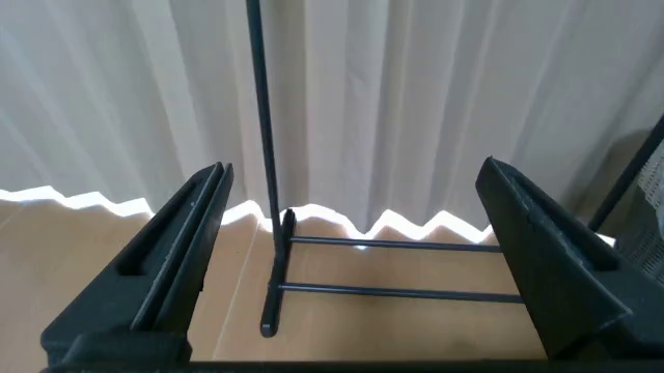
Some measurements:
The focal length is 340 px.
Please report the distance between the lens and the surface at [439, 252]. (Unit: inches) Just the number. 40.0
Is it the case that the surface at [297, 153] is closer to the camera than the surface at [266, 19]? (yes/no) no
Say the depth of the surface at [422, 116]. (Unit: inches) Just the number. 33.4
